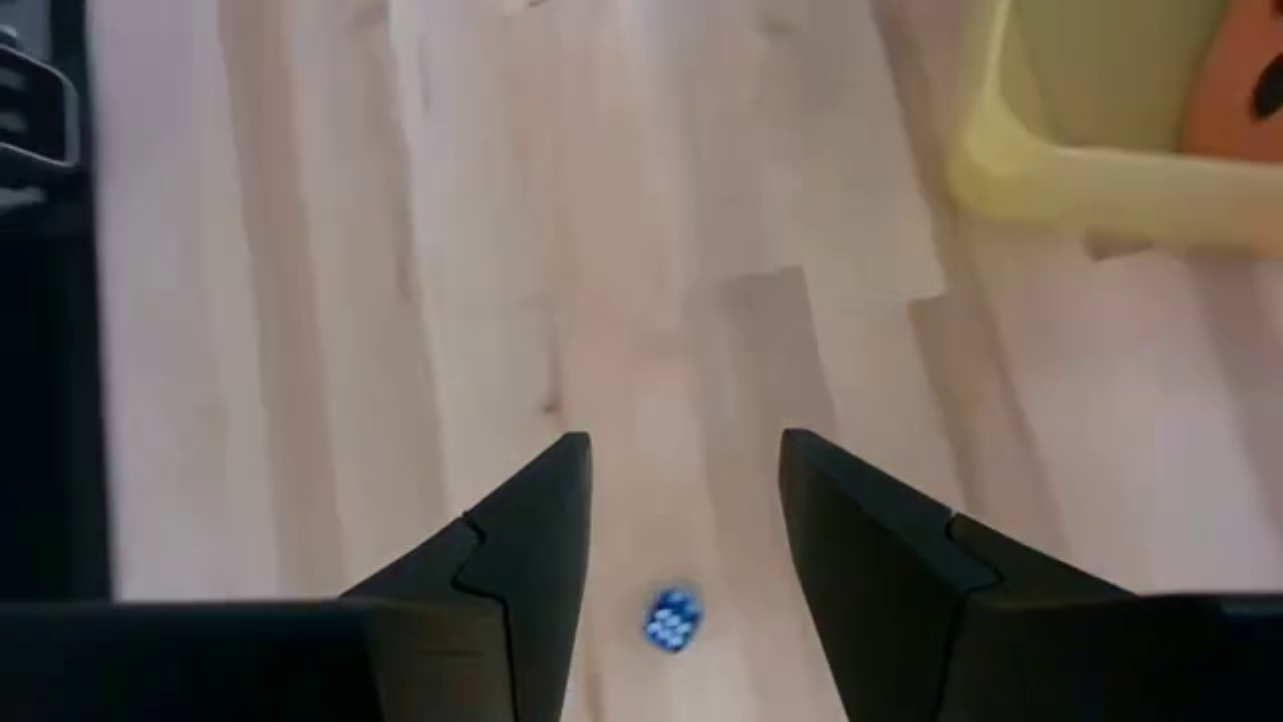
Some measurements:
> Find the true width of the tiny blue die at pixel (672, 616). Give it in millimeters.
The real-world width of the tiny blue die at pixel (672, 616) is close to 16mm.
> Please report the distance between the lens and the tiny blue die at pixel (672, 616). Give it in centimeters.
The tiny blue die at pixel (672, 616) has a depth from the camera of 20cm.
